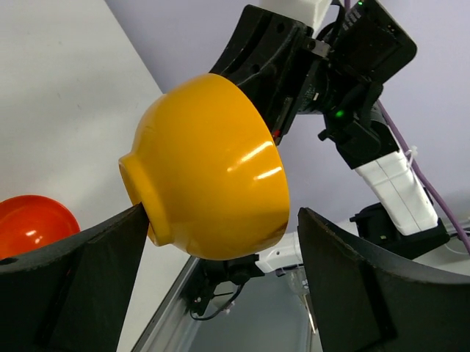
* **fingers to the red bowl at (34,221) forward along the tool axis:** 107 mm
* **TCP lateral offset to the red bowl at (34,221):** Left: 255 mm
